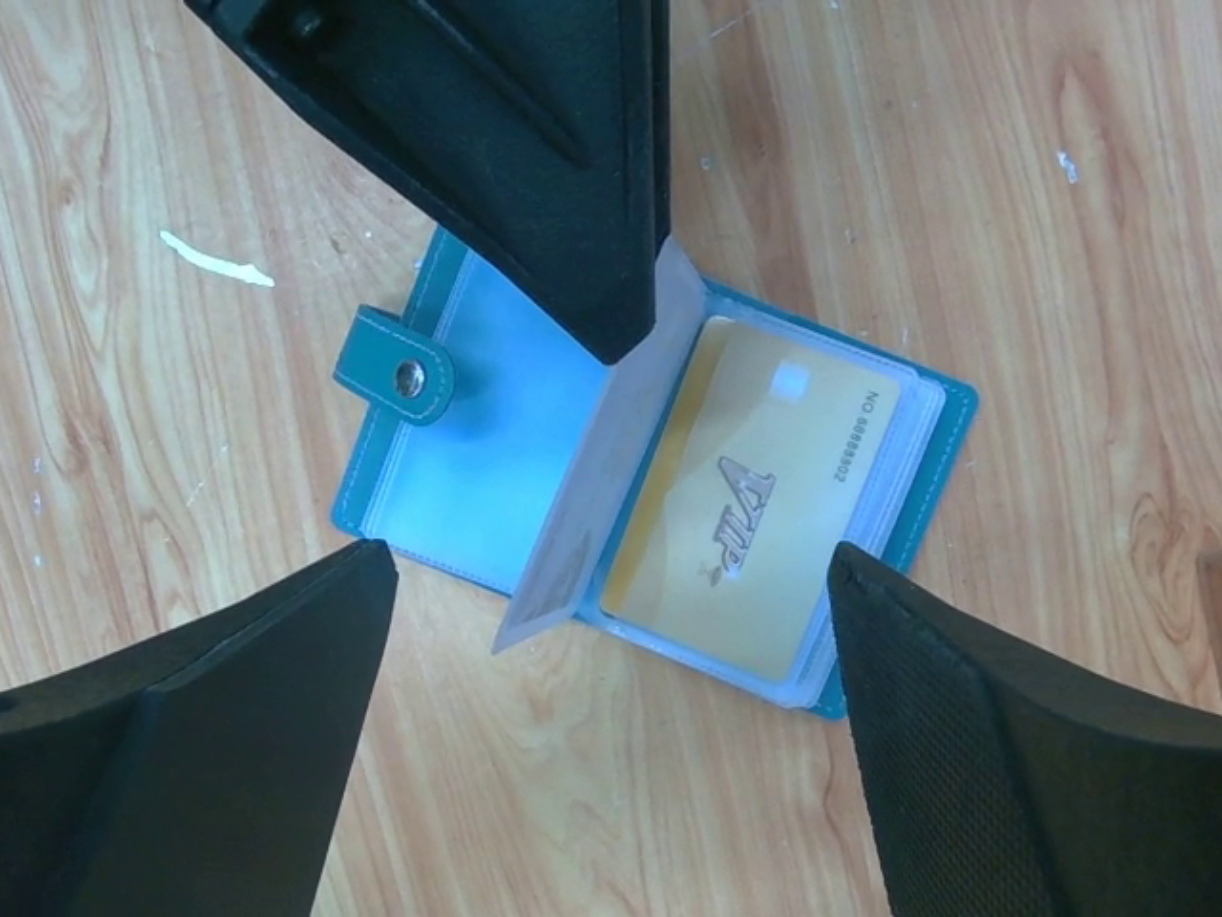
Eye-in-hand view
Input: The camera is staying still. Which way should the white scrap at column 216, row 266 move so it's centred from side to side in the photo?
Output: right
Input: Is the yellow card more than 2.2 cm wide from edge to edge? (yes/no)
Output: yes
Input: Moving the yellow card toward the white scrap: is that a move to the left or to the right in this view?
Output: left
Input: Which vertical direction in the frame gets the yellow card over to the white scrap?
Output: up
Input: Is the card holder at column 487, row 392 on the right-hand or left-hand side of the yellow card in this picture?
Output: left
